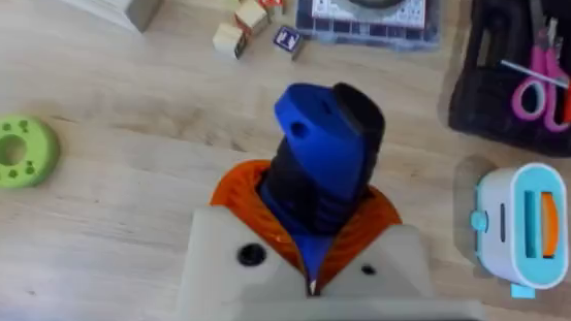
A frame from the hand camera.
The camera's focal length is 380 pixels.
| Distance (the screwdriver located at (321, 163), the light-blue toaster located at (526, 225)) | 34.7 centimeters |
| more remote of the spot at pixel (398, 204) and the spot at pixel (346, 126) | the spot at pixel (398, 204) |
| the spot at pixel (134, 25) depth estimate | 48.4 centimeters |
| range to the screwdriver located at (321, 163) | 15.5 centimeters |
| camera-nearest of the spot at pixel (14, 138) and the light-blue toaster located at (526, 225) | the light-blue toaster located at (526, 225) |
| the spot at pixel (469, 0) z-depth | 51.8 centimeters |
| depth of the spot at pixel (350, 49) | 50.6 centimeters |
